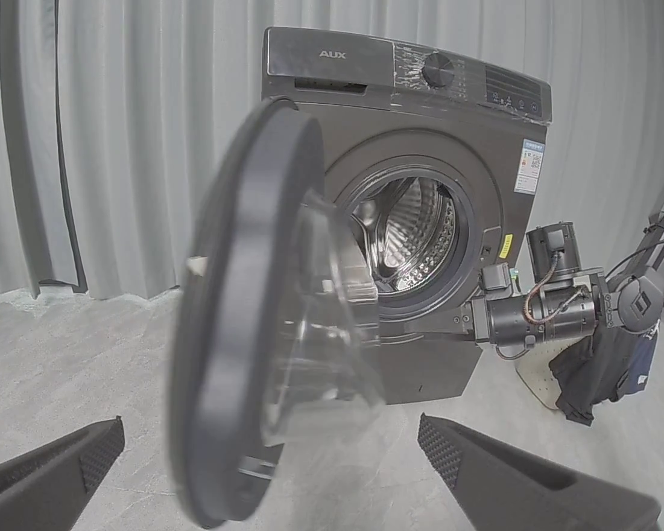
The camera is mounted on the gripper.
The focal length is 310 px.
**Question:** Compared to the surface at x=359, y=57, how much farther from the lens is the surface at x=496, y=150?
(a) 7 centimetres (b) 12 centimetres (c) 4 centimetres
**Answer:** b

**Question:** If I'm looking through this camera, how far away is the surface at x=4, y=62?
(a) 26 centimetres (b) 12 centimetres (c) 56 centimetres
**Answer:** c

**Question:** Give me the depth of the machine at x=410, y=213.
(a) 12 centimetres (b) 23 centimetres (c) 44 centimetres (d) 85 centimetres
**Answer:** d

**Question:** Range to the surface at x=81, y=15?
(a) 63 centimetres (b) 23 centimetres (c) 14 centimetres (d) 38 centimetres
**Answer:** a

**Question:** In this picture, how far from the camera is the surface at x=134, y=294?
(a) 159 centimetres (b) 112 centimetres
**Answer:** b

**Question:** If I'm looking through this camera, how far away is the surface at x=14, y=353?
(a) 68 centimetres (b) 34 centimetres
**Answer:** a

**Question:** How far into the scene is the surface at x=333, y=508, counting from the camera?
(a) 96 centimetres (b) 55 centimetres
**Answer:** b

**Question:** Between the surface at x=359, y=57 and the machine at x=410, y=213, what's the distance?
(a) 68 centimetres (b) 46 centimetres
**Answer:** b

